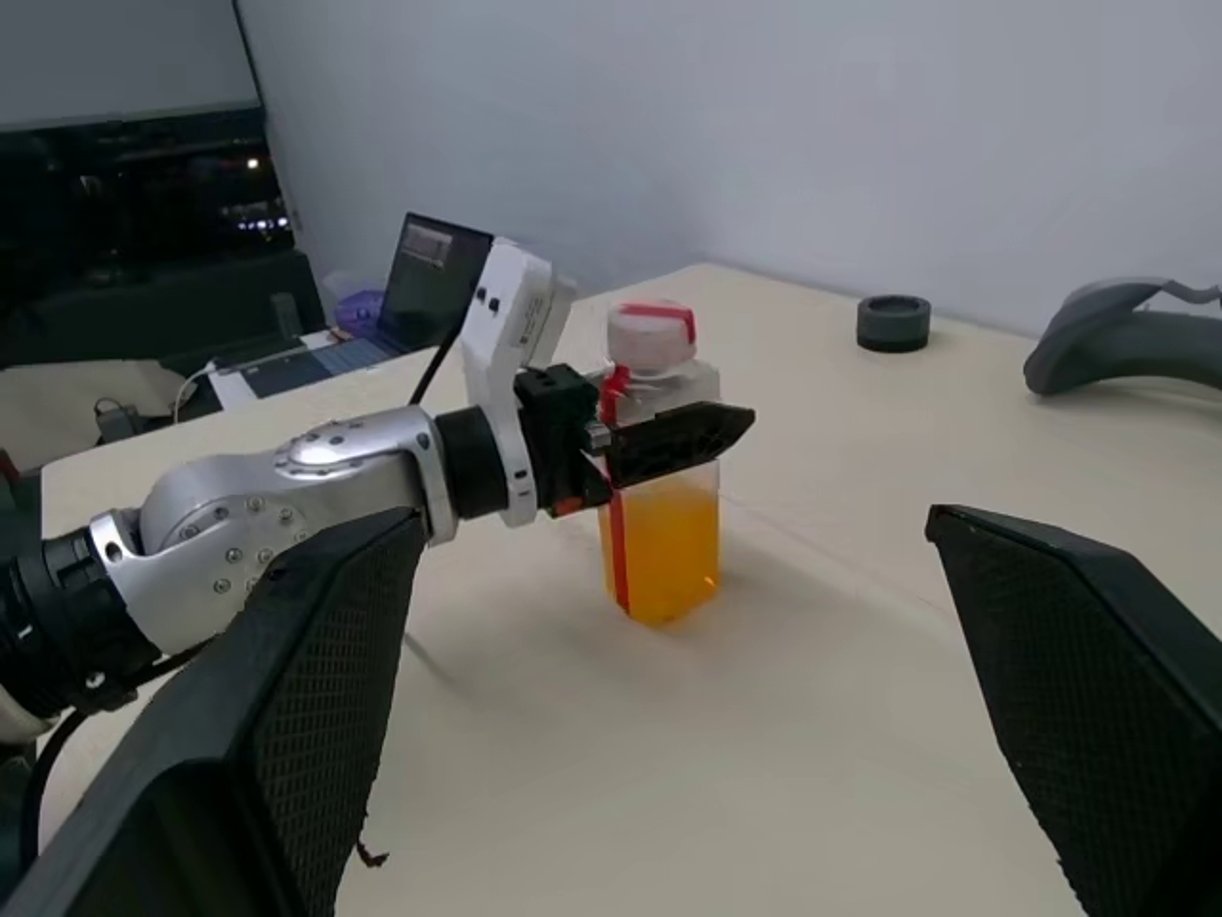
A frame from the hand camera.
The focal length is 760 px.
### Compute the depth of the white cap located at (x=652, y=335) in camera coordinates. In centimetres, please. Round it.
Depth: 32 centimetres.

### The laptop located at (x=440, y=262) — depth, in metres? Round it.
That's 1.01 metres.

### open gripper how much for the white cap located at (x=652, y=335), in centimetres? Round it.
4 centimetres or so.

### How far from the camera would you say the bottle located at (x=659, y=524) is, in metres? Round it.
Roughly 0.36 metres.

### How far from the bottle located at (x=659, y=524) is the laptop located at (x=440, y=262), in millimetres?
About 753 millimetres apart.

